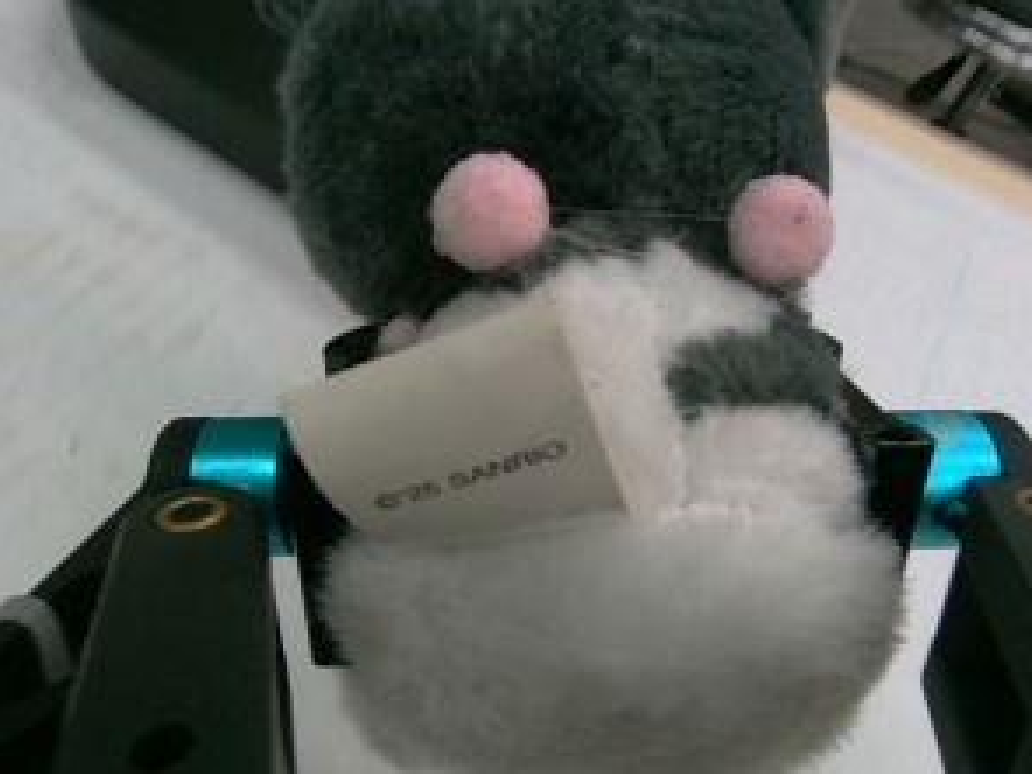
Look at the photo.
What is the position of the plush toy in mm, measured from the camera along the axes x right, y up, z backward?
[5, 30, -85]
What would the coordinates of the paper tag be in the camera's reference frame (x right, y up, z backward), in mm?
[-6, -2, -74]
